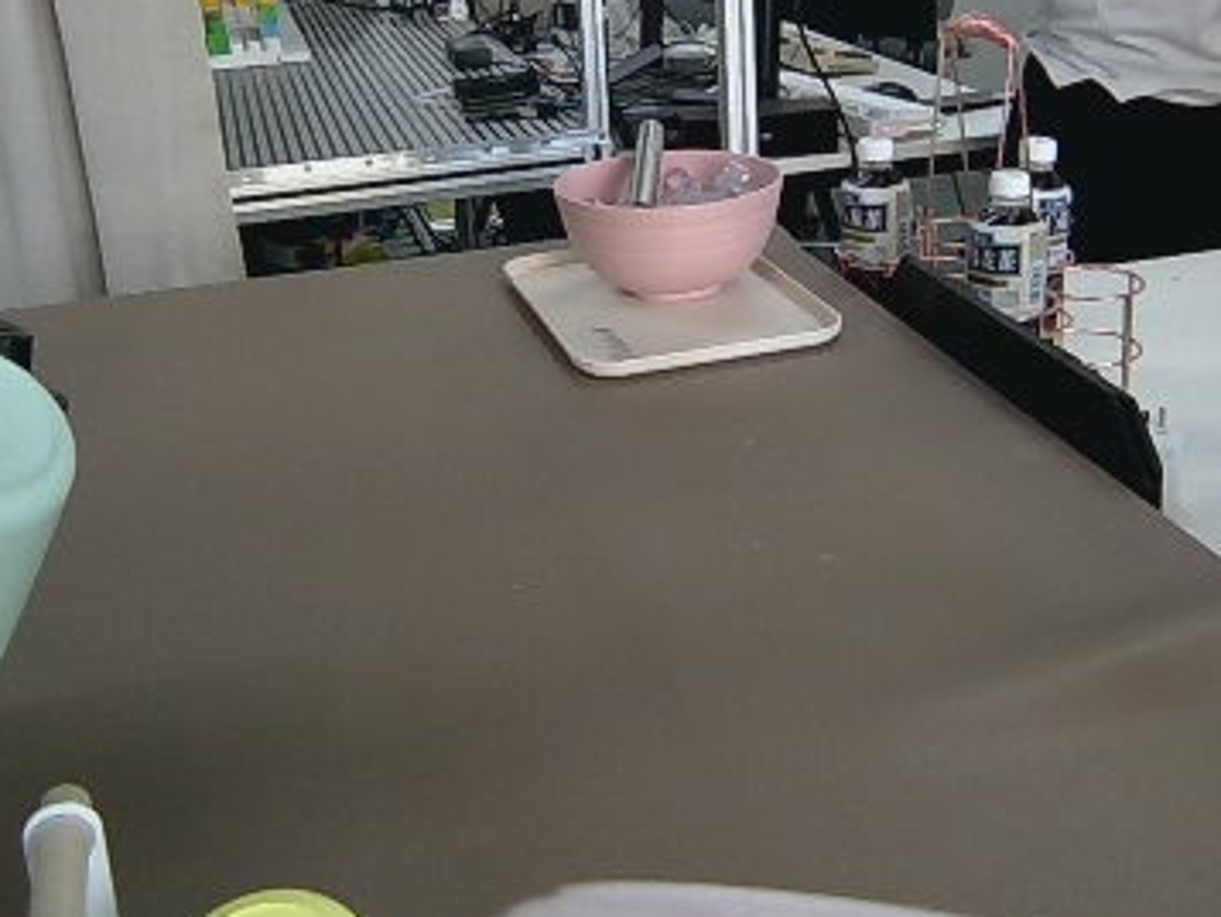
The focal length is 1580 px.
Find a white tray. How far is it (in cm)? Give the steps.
Pixel: (617, 337)
Edges: (532, 310), (840, 326)
Span in pixels = √((840 − 532)² + (326 − 310)²) = 308 px
Real span ≈ 25.8 cm
Distance from the camera = focal length × real span ÷ span in pixels = 1580 × 25.8 ÷ 308 = 132.4 cm
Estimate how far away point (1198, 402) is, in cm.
133.3
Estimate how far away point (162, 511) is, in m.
1.02
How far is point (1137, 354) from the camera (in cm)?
132.6
